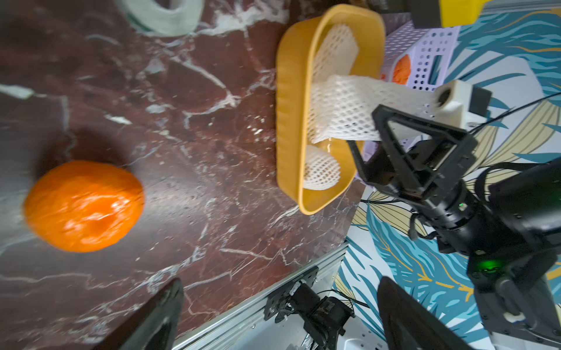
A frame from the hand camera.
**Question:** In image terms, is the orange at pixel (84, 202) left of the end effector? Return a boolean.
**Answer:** true

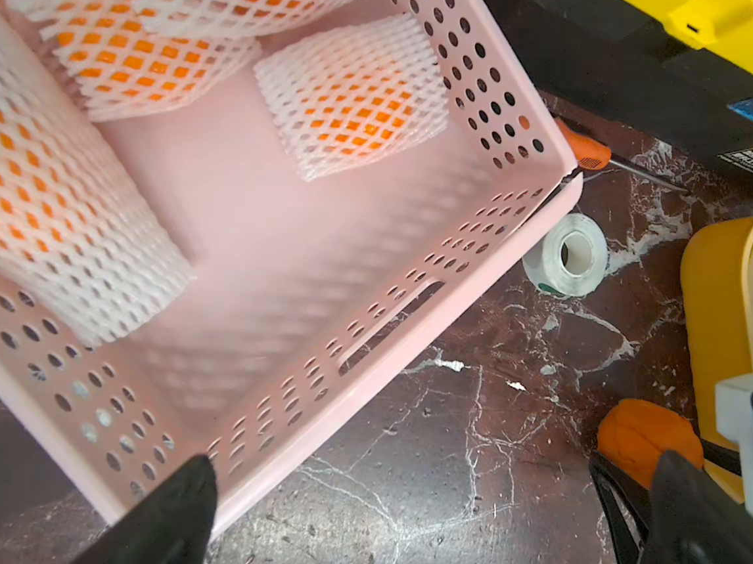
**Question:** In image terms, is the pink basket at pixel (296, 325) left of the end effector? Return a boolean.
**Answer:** true

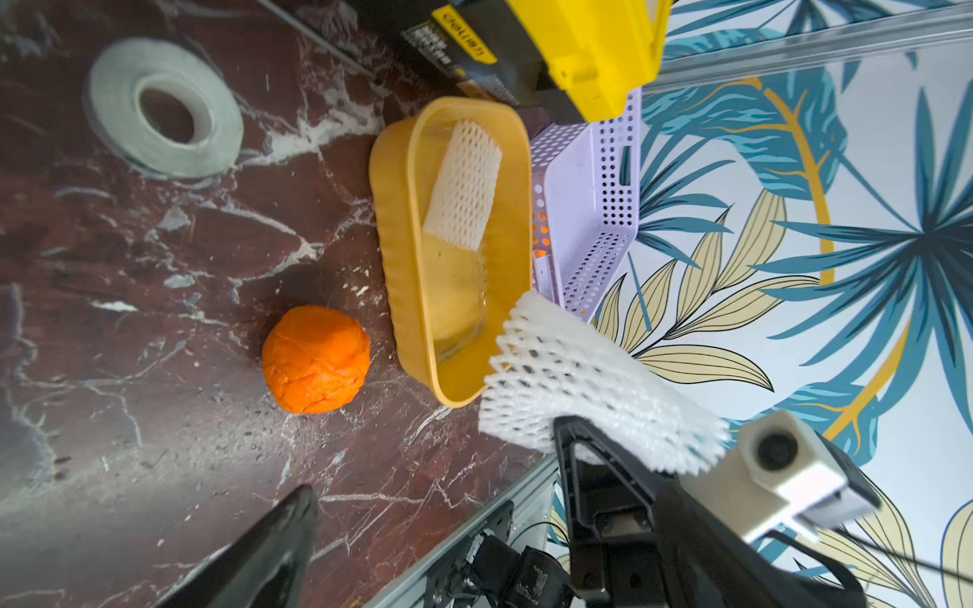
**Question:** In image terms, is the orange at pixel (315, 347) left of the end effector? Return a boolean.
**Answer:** true

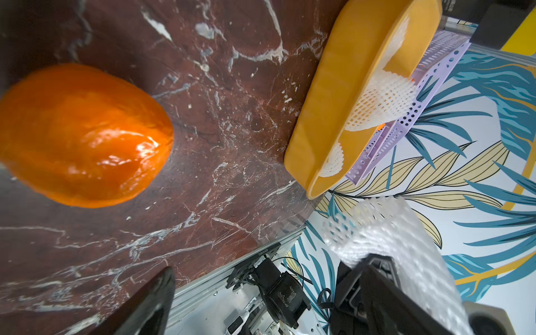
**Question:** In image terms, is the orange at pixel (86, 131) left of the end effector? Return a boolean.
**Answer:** true

